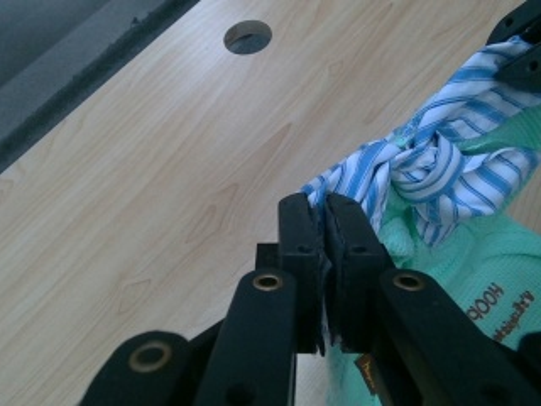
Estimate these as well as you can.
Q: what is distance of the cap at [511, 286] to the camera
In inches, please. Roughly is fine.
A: 8 inches
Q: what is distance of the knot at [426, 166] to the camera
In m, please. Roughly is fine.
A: 0.11 metres
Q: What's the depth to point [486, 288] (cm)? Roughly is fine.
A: 21 centimetres
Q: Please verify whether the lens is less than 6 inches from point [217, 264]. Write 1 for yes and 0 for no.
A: 0
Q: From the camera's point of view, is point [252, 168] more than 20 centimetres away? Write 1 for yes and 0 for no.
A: 1
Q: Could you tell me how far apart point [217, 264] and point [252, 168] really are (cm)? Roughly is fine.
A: 8 centimetres
